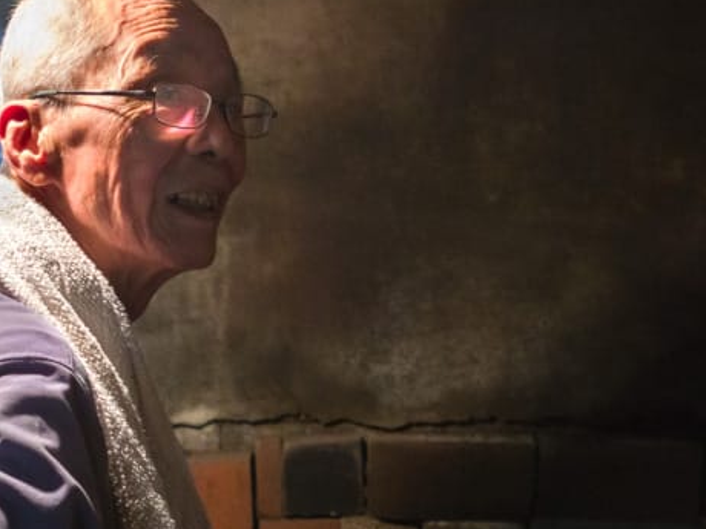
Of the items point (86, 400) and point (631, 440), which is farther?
point (631, 440)

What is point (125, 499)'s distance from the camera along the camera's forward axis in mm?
1837

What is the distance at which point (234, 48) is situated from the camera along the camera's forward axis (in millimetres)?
4168

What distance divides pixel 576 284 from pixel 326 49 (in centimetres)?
91

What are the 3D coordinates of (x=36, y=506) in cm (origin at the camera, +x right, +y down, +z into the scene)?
(-31, 23, 153)

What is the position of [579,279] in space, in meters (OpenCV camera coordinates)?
(0.61, 0.04, 4.24)

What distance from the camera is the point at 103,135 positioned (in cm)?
203

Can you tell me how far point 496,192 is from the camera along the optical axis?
4220mm

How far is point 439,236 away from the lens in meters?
4.24

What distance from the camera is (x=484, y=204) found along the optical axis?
423cm

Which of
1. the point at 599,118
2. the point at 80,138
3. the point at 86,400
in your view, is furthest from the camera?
the point at 599,118

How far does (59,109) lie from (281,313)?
225 cm

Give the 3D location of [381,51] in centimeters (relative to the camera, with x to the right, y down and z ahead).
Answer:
(8, -55, 417)

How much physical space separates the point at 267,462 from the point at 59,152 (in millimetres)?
2337

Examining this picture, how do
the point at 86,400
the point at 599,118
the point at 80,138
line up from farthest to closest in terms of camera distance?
the point at 599,118 > the point at 80,138 > the point at 86,400

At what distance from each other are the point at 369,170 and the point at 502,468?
0.87 m

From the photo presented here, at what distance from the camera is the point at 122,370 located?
1.97 metres

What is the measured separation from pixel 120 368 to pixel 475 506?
2.42 meters

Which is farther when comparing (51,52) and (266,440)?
(266,440)

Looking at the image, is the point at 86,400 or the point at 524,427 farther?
the point at 524,427

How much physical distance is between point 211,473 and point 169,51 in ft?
7.66

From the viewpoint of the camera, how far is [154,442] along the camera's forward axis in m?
2.05

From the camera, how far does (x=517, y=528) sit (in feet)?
14.0
